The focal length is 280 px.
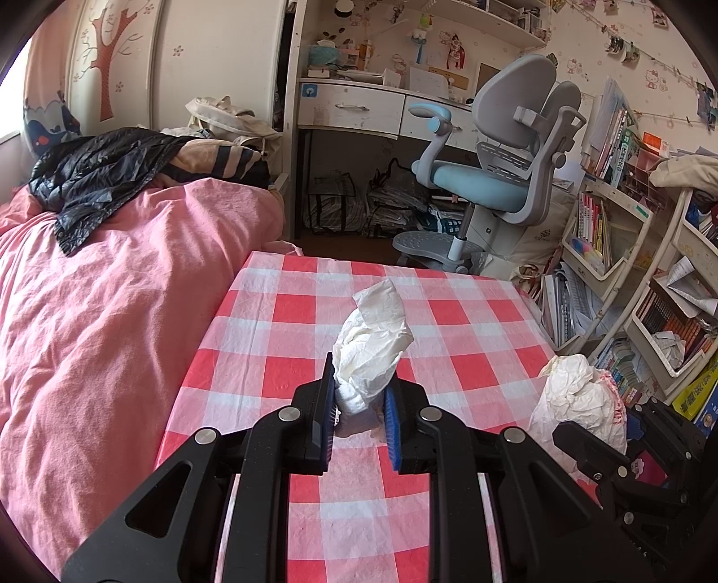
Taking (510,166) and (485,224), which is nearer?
(510,166)

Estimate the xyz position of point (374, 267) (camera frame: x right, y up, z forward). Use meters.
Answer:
(0.030, 0.041, 0.471)

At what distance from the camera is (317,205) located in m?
1.364

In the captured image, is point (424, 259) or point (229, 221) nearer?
point (229, 221)

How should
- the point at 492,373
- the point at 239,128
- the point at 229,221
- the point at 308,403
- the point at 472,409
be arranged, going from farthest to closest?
the point at 239,128
the point at 229,221
the point at 492,373
the point at 472,409
the point at 308,403

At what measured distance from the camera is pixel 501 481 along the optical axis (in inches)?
2.20

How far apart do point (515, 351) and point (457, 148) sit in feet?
3.299

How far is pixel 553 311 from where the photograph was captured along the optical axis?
32.45 inches

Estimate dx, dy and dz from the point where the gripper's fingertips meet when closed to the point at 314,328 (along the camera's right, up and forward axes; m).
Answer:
(-0.054, -0.012, 0.217)

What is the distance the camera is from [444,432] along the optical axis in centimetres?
6.9

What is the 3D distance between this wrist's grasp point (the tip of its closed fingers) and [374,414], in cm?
3.7

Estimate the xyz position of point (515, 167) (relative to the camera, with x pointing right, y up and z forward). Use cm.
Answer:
(44.9, 35.0, 63.2)

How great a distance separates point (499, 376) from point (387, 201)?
4.204 feet

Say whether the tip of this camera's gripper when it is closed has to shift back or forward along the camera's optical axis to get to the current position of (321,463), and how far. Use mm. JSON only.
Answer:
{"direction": "back", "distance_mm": 66}

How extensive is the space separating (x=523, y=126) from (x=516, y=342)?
1.910 feet

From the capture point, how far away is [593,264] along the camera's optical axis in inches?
25.08

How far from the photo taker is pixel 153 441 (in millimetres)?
184

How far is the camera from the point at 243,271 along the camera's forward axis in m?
0.408

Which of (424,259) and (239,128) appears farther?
(424,259)

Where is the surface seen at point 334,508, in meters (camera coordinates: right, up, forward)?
(-0.019, -0.183, 0.180)

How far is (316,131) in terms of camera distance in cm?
140.4

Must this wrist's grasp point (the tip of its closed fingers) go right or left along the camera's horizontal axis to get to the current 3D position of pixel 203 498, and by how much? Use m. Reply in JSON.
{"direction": "left", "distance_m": 0.037}

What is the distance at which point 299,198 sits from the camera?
4.188ft

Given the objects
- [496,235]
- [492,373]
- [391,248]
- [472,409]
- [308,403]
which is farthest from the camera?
[391,248]

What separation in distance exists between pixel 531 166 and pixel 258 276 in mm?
723

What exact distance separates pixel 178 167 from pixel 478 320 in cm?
70.3

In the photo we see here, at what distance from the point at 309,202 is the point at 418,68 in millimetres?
1010
